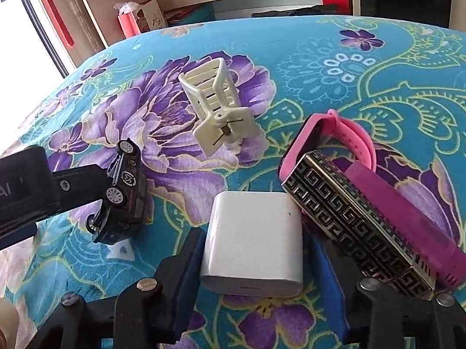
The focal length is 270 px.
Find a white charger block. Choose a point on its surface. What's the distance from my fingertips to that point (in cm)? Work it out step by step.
Where the fingertips would meet: at (257, 239), depth: about 12.9 cm
White charger block: at (252, 256), depth: about 9.7 cm
Forward = object depth - fingertip depth = 9.7 - 12.9 = -3.2 cm
Right of the fingertips: about -0.2 cm
Down from the fingertips: about -0.2 cm
Total distance = sqrt(forward^2 + right^2 + down^2) = sqrt((-3.2)^2 + (-0.2)^2 + (-0.2)^2) = 3.2 cm
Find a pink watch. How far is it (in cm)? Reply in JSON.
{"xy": [346, 131], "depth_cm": 14.4}
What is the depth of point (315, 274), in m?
0.103
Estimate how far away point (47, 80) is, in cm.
114.7
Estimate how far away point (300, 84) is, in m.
0.195
